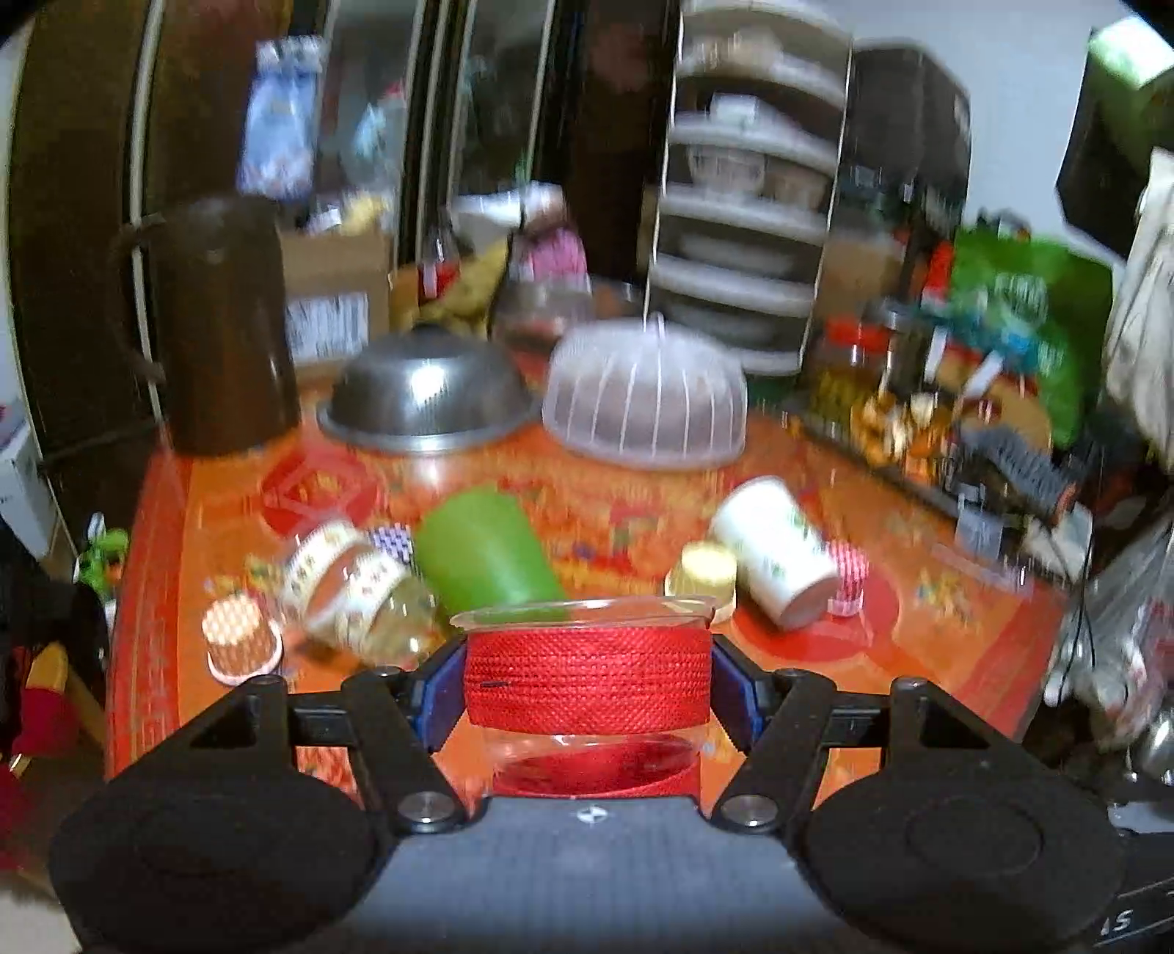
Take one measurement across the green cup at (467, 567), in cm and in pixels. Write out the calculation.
Actual span ≈ 6.3 cm
Endpoints: (430, 586), (534, 534)
Span in the image = √((534 − 430)² + (586 − 534)²) = 116 px
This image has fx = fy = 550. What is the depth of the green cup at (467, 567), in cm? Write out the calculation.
Distance = focal length × actual span ÷ span in the image = 550 × 6.3 ÷ 116 = 29.9 cm
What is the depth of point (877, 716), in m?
0.089
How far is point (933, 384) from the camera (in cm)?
62.0
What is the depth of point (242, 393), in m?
0.454
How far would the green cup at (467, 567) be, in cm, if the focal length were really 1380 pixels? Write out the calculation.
Distance = focal length × actual span ÷ span in the image = 1380 × 6.3 ÷ 116 = 74.9 cm
